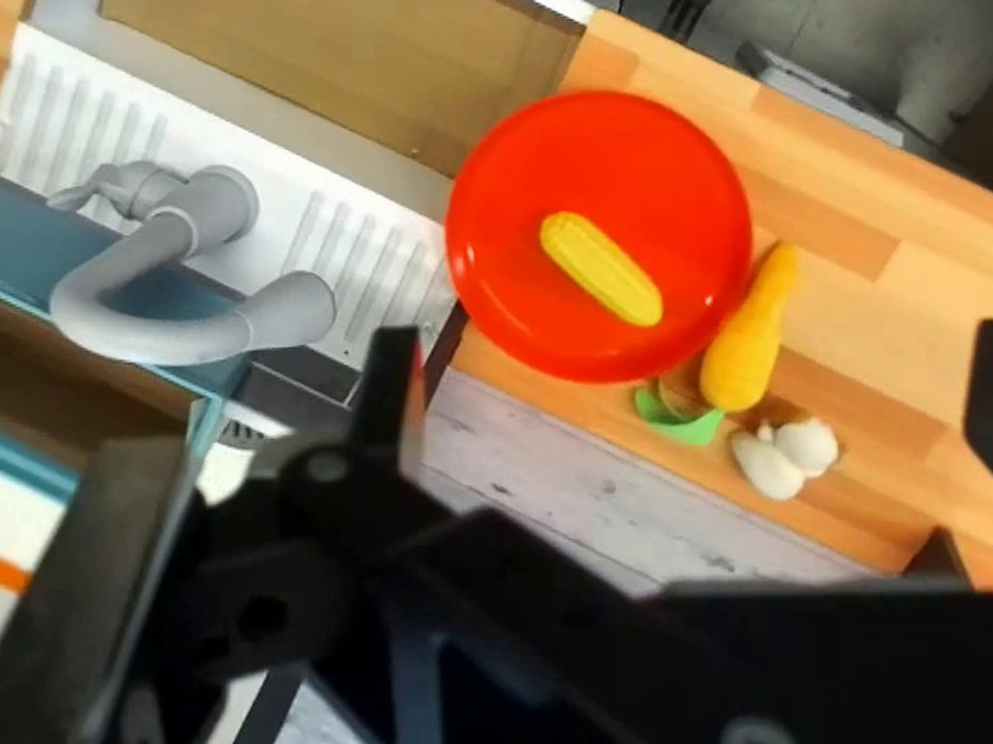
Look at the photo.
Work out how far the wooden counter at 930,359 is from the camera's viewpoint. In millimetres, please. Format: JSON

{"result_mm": 634}

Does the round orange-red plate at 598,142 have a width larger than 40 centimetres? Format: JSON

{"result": false}

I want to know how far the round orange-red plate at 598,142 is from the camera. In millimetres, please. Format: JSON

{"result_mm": 611}

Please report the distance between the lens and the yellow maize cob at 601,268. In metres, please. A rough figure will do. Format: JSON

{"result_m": 0.62}

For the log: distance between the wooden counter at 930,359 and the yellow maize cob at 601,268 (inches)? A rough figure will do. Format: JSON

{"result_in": 8}

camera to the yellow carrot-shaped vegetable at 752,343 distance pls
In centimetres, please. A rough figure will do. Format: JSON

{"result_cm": 61}

